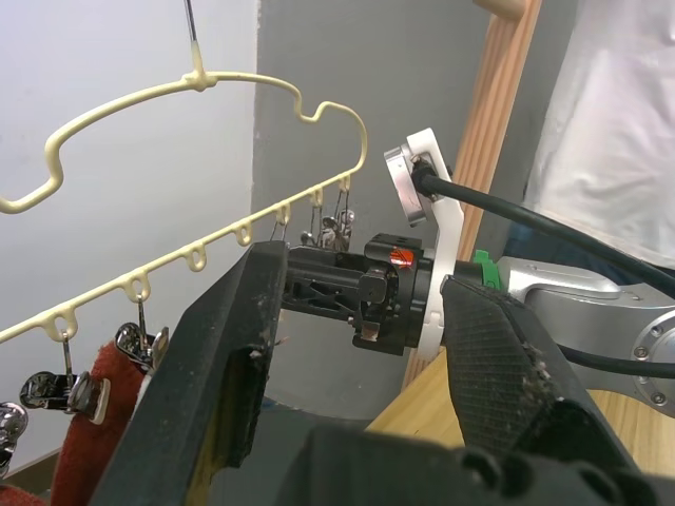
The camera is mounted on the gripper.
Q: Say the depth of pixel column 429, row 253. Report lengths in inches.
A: 8.0 inches
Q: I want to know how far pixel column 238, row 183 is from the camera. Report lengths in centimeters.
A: 110.0 centimeters
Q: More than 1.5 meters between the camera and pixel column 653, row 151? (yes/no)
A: no
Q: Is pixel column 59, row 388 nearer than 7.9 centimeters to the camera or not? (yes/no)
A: no
